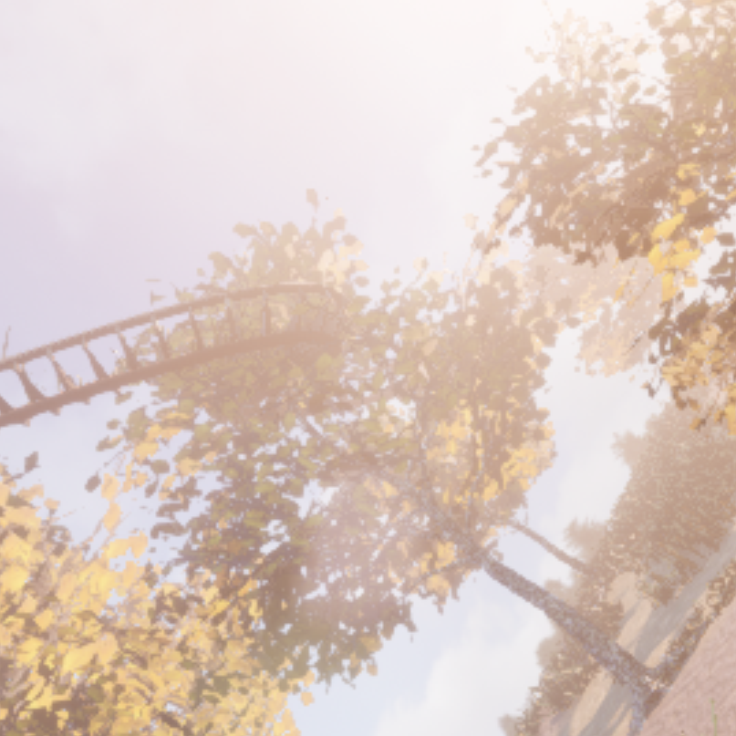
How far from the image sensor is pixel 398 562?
106ft

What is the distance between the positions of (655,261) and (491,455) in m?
22.5

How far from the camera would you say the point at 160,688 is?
3054 centimetres

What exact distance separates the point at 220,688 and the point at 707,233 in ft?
77.7

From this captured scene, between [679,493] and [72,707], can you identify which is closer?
[72,707]

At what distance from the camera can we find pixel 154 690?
29.8 meters

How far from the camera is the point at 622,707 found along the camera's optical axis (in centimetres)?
2628

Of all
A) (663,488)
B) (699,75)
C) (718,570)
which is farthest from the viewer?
(663,488)

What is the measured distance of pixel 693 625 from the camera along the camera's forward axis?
24.4 meters

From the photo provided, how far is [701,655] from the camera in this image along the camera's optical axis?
21.1m

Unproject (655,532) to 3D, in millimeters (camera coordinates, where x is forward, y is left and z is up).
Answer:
(35357, -11767, -6745)

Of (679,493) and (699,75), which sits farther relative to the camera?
(679,493)

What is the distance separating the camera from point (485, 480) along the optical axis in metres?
31.6

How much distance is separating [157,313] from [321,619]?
9565 millimetres

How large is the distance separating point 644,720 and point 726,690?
6695 mm

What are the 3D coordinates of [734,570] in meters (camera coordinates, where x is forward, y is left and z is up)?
(23.24, -9.89, -5.48)

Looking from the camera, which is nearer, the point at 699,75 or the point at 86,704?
the point at 699,75

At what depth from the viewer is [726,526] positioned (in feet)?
94.5

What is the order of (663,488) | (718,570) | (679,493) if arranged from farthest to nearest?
(663,488) → (679,493) → (718,570)

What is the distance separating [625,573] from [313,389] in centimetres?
1883

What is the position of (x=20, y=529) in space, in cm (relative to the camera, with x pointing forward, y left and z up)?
(2687, 1054, -495)

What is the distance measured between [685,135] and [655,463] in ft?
125

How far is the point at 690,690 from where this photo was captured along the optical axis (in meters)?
19.7
